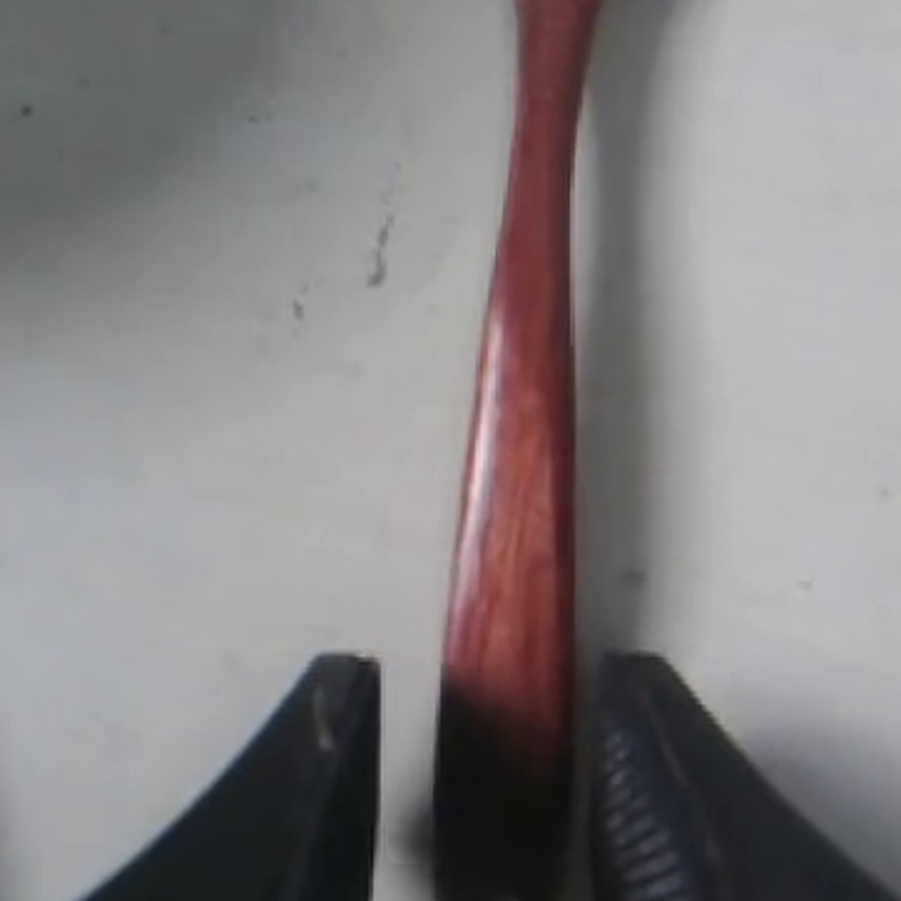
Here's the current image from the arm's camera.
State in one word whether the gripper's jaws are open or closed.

Open

For alignment with the point at column 531, row 369, how much vertical motion in the tool frame does the gripper need?

Up: 3.1 centimetres

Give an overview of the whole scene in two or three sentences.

A close-up view looks onto a pale grey-white surface with a few small dark marks and soft shadows. A shiny reddish wooden handle with a dark end runs from the top of the view to the bottom. Two dark gripper jaws reach in from the bottom, one on each side of the handle.

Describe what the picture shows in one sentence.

A glossy reddish-brown wooden handle lies on a pale surface between the two dark jaws of a gripper.

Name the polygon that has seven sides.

A heptagon

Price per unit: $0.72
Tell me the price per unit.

The price per unit is $0.72.

